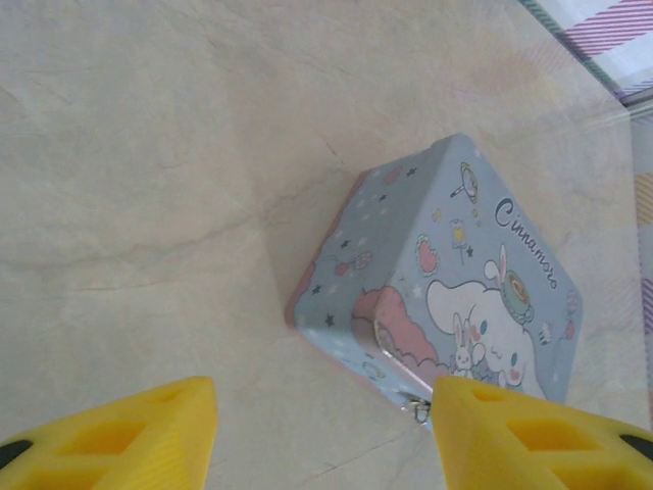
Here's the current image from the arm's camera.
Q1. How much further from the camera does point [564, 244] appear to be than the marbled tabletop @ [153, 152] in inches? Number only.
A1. 10.2

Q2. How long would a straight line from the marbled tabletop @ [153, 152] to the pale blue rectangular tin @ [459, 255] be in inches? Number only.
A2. 6.2

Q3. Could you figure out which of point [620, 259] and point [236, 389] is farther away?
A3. point [620, 259]

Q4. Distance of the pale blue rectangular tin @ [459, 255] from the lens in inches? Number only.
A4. 7.9

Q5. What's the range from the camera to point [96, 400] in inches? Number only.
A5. 6.5

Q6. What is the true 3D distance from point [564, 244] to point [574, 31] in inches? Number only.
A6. 12.0

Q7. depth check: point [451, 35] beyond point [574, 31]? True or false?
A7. False.

